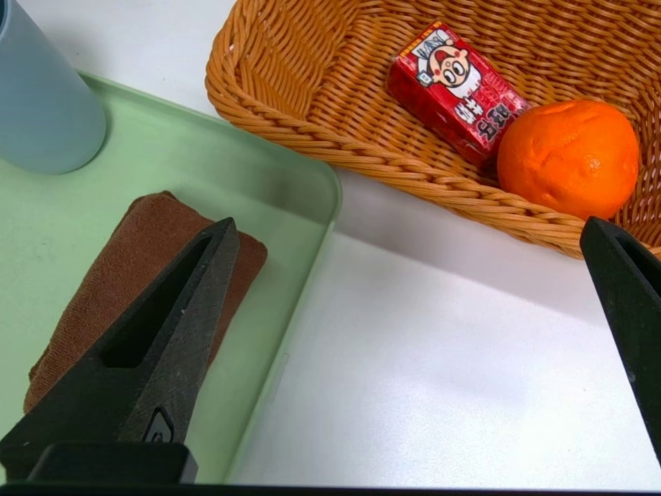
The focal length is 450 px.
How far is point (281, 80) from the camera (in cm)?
27.8
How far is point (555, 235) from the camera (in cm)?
21.9
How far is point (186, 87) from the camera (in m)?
0.32
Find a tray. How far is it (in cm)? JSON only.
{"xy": [18, 224], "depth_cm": 28.5}
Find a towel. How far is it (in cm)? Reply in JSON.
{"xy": [162, 222], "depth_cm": 23.2}
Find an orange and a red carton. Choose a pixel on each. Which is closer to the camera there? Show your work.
Orange: pixel (569, 145), depth ≈ 23.5 cm
Red carton: pixel (446, 83), depth ≈ 28.7 cm
Comparison: 23.5 < 28.7
Answer: orange
